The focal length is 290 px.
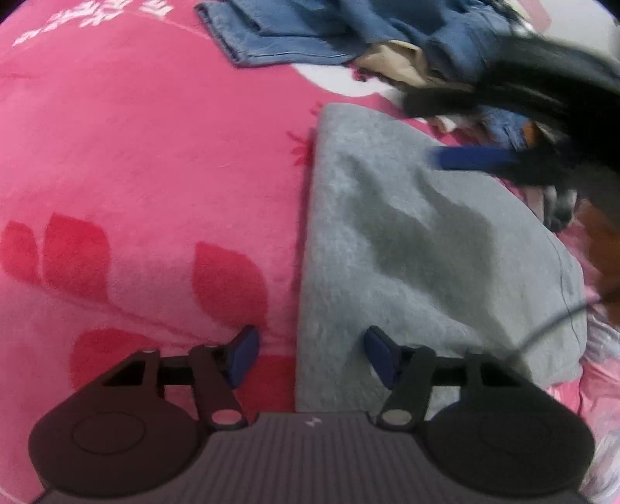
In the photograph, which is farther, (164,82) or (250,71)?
(250,71)

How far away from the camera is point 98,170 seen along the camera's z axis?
0.424ft

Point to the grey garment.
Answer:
(419, 248)

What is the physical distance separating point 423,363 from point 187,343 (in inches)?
4.25

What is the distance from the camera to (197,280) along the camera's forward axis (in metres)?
0.142

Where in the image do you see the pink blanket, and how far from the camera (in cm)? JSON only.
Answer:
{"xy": [136, 175], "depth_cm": 14.0}

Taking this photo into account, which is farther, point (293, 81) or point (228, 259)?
point (293, 81)

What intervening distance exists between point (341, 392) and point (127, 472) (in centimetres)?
10.7

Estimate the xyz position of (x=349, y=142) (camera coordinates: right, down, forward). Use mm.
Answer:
(26, -81, 179)

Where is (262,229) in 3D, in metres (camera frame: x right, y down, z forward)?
(-0.028, -0.021, 0.168)

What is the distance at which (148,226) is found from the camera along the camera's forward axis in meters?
0.137

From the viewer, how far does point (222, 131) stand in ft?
0.573

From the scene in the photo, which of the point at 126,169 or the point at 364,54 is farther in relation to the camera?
the point at 364,54

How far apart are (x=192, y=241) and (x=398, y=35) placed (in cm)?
32.8

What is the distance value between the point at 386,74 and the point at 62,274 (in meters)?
0.357

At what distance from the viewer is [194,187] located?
15.5 cm

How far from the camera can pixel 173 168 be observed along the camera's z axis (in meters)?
0.152

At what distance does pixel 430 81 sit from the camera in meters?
0.283

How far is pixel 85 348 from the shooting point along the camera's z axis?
105 millimetres
